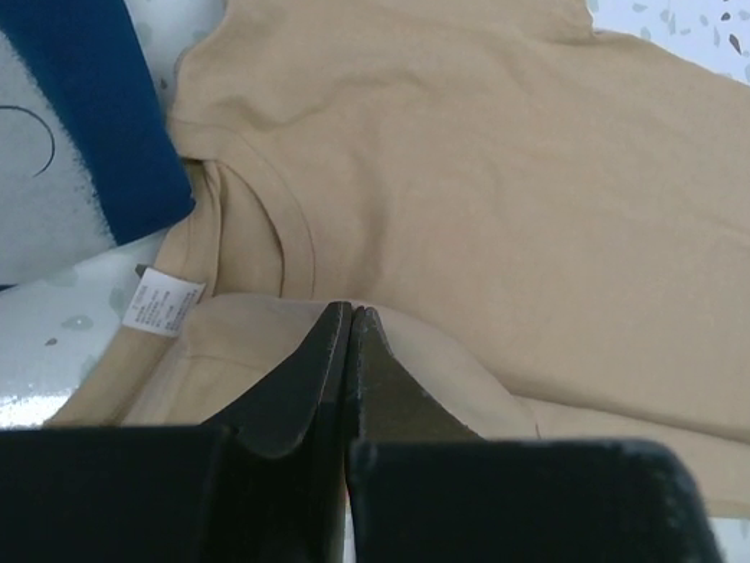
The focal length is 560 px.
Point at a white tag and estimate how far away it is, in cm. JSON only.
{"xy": [164, 297], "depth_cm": 27.0}
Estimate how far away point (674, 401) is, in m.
0.422
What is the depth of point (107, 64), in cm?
23.7
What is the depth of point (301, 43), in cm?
30.6
